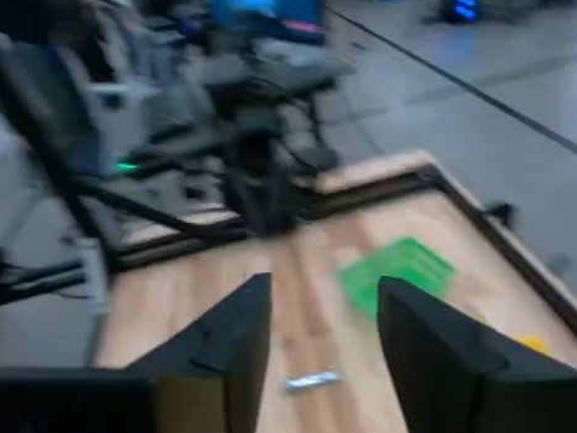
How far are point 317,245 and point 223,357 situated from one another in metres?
0.748

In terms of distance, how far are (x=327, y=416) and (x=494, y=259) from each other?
1.280ft

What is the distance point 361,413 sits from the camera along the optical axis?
0.525 m

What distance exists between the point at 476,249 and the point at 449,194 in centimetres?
16.9

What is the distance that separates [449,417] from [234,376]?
0.035 meters

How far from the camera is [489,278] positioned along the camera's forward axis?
658mm

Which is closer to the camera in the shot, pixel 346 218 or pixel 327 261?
pixel 327 261

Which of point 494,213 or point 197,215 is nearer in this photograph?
point 494,213

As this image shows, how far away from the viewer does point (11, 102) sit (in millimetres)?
609

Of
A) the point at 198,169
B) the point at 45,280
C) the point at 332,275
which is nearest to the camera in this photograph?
the point at 198,169

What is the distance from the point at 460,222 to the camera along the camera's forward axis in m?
0.780

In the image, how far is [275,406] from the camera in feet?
1.823

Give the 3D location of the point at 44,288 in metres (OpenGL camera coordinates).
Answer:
(-0.518, -0.151, -0.846)

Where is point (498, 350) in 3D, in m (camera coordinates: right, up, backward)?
(0.033, -0.021, -0.063)

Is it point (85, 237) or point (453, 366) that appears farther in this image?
point (85, 237)

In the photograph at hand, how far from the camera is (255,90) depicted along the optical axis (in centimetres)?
56.4

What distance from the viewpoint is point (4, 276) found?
0.835 meters

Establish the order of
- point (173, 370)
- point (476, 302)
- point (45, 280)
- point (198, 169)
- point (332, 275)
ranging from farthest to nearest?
point (45, 280), point (332, 275), point (476, 302), point (198, 169), point (173, 370)

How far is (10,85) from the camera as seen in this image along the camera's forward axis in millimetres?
597

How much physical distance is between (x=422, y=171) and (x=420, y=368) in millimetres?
898

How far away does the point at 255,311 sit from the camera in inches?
3.10

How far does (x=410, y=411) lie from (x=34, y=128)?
732 mm

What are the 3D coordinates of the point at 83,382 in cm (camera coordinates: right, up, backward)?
(-1.8, -1.4, -3.5)
